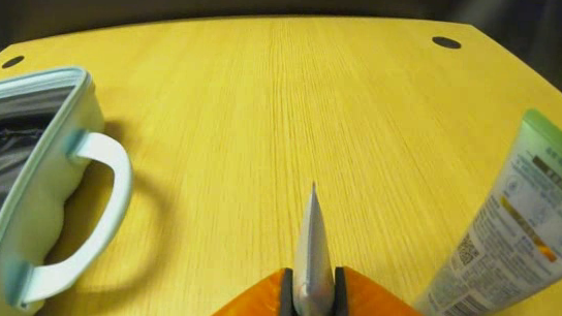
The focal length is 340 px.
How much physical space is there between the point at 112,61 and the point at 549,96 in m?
0.66

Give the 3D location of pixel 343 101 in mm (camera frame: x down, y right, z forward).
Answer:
(-68, 66, 341)

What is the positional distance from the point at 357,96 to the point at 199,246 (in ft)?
0.80

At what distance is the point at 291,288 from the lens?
0.12 metres

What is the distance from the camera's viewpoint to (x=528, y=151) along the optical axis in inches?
3.28

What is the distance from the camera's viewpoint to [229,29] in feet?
1.72

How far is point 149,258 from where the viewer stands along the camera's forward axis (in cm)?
20.4

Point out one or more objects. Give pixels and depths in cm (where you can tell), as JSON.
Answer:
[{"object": "wooden table", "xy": [319, 98], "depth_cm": 34.8}, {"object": "slim pale tube", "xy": [311, 240]}]

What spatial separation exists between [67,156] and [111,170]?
0.05m

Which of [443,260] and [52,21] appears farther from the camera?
[52,21]

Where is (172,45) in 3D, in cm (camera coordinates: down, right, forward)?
(-19.7, -17.8, 47.9)

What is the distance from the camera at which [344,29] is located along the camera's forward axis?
20.38 inches

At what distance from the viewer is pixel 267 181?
0.26m

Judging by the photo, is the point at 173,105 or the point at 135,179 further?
the point at 173,105

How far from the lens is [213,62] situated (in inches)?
16.71

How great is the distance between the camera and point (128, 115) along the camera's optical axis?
0.34m

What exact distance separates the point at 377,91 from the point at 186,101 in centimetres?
21.6

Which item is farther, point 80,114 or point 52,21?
point 52,21
